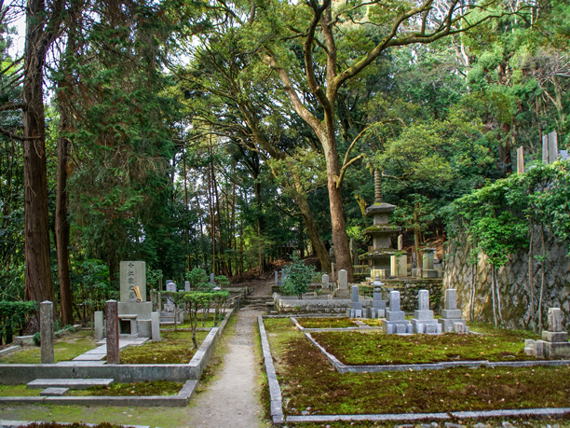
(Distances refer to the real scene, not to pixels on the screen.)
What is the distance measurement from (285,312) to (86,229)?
7.12 m

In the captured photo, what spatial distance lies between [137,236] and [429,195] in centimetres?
1718

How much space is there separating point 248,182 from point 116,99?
2041 cm

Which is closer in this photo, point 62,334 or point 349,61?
point 62,334

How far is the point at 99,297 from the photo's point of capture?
14058mm

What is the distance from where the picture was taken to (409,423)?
4506 millimetres

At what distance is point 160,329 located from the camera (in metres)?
11.6

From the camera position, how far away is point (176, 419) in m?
5.04

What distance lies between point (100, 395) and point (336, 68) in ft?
54.1

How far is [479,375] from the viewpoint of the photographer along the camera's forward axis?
243 inches

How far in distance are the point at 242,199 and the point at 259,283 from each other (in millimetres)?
6858

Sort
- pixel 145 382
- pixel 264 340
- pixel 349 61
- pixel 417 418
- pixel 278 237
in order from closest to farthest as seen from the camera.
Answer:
pixel 417 418, pixel 145 382, pixel 264 340, pixel 349 61, pixel 278 237

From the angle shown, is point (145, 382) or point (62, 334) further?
point (62, 334)

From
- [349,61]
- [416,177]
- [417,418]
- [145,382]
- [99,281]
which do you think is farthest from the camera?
[349,61]

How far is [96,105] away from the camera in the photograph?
937 centimetres

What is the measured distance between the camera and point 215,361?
26.8 ft

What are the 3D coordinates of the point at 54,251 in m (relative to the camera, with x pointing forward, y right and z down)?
(14.15, -8.19, 1.32)

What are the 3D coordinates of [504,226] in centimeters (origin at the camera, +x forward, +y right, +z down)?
(1036, 550, 30)

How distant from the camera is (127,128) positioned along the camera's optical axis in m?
9.76

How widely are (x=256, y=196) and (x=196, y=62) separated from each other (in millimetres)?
12101

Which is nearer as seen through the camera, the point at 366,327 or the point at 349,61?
the point at 366,327

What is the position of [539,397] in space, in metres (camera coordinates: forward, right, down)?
(5.13, 3.16, 2.28)

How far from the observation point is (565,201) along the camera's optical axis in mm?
8490
